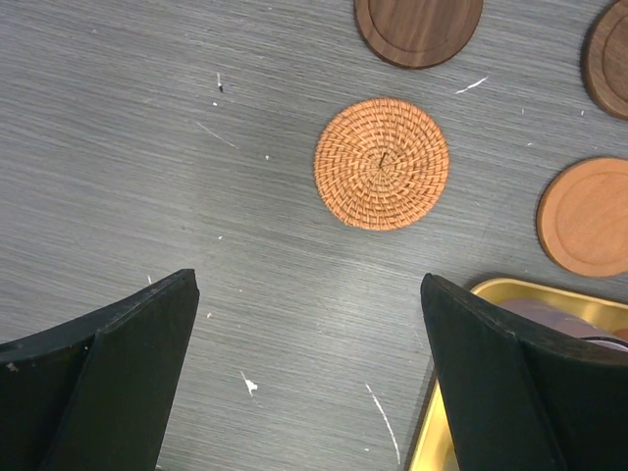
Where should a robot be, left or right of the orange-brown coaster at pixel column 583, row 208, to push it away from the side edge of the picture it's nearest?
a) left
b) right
b)

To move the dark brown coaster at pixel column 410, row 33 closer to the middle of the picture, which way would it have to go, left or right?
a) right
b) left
b)

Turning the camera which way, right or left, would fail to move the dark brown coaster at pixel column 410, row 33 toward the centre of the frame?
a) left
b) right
a)

